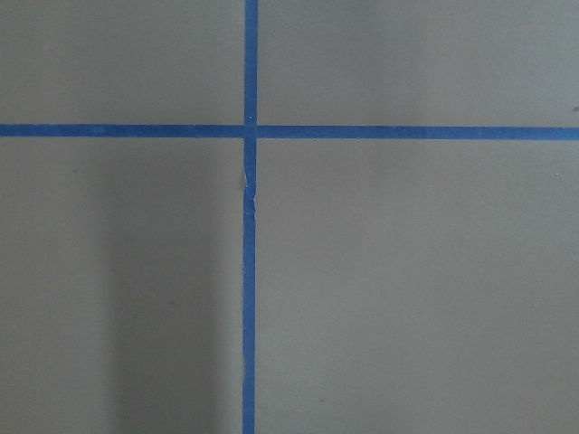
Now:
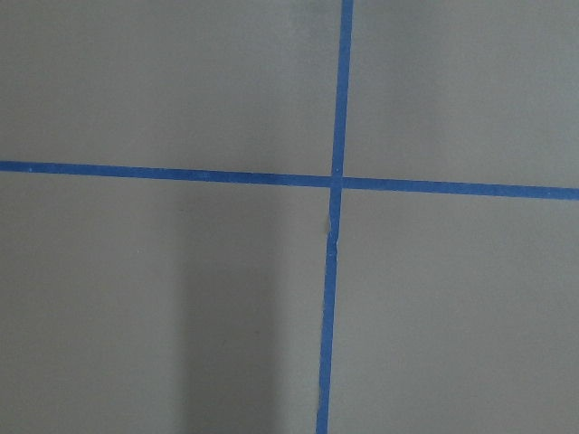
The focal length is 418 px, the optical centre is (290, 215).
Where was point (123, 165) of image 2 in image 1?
[2, 122]
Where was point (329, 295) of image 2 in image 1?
[249, 257]
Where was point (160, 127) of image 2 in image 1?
[42, 76]
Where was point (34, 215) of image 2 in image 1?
out of view
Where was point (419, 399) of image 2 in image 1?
[350, 361]
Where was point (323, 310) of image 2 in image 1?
[243, 274]
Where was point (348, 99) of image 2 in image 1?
[258, 36]
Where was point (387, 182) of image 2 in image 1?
[306, 129]
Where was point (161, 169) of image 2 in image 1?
[47, 125]
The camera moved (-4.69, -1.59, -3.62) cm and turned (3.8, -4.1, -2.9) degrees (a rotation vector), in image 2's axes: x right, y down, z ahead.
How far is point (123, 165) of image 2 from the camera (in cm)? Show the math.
In image 1: (2, 122)
Lens distortion: small
With the camera's turn undone = (2, 122) rotated by (-3.8, 4.1, 2.9) degrees = (51, 141)
Disparity in x = 51 - 123 = -72 px
Pixels from centre = 51 - 290 = -239 px
Depth = (focal length × move right - pixels from centre × move ahead) / disparity = (418 × (-4.69) - (-239) × (-3.62)) / (-72) = (-1960.42 - 865.18) / (-72) = -2825.6 / (-72) = 39.2 cm
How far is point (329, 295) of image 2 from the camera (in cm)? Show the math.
In image 1: (249, 257)
Lens distortion: small
With the camera's turn undone = (249, 257) rotated by (-3.8, 4.1, 2.9) degrees = (276, 284)
Disparity in x = 276 - 329 = -53 px
Pixels from centre = 276 - 290 = -14 px
Depth = (focal length × move right - pixels from centre × move ahead) / disparity = (418 × (-4.69) - (-14) × (-3.62)) / (-53) = (-1960.42 - 50.68) / (-53) = -2011.1 / (-53) = 37.9 cm
